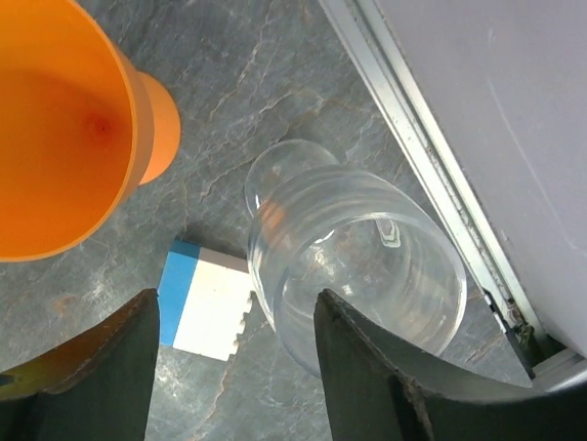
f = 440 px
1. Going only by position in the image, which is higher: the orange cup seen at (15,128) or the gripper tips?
the orange cup seen at (15,128)
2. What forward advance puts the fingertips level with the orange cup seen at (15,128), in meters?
0.081 meters
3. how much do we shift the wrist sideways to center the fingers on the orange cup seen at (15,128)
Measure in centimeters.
left: 9.7 centimeters
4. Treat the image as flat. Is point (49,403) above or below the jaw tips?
below
